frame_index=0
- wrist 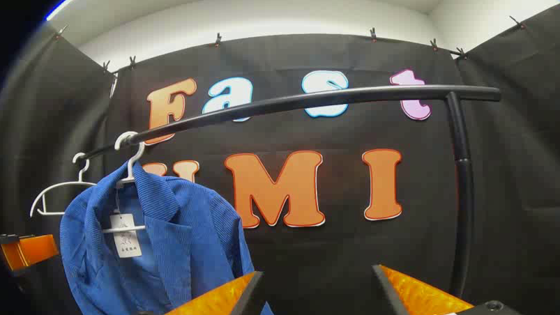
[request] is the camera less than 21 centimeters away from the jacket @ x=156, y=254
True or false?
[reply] False
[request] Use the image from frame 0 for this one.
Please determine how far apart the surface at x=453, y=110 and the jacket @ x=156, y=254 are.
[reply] Roughly 48.2 centimeters.
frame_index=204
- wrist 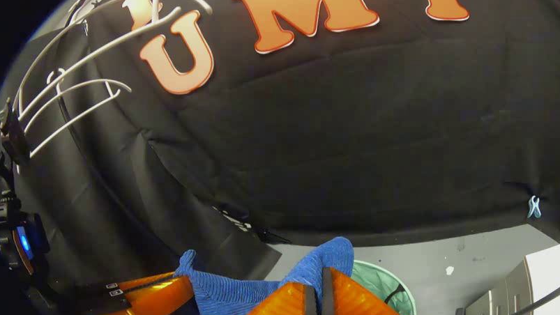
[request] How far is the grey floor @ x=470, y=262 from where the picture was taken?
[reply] Looks like 74.1 centimeters.
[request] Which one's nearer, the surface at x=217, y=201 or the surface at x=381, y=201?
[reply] The surface at x=381, y=201, it seems.
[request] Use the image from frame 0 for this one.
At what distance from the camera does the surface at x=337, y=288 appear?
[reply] It's 75.5 centimeters away.
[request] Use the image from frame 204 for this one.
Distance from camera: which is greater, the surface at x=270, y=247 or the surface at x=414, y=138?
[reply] The surface at x=270, y=247.
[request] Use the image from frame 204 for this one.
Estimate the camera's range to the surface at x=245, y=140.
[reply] I'd say 81.7 centimeters.
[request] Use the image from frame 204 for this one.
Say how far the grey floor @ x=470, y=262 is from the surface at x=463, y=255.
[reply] 6.9 centimeters or so.
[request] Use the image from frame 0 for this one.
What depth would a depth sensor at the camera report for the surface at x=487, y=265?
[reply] About 62.2 centimeters from the camera.
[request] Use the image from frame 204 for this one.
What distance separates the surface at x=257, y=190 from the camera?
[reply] I'd say 97.0 centimeters.
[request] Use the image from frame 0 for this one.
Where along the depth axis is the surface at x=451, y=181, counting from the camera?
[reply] 77.1 centimeters or so.
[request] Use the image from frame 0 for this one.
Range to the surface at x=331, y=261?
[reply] 77.3 centimeters or so.
